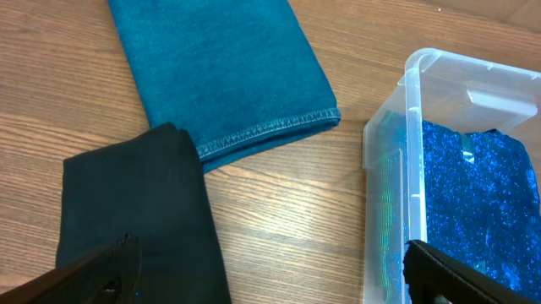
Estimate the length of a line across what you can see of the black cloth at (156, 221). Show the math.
Real size ~ 14.1 cm
Endpoints: (59, 243), (210, 210)
Size in the image = sqrt((210 - 59)**2 + (243 - 210)**2) = 155 px
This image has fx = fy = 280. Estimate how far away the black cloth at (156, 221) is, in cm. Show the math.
Depth = focal length * real size / size in the image = 280 * 14.1 / 155 = 25.5 cm
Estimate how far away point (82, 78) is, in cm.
35.2
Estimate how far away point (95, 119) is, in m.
0.34
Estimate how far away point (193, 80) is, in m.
0.32
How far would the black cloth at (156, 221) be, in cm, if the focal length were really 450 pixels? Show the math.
Depth = focal length * real size / size in the image = 450 * 14.1 / 155 = 40.9 cm
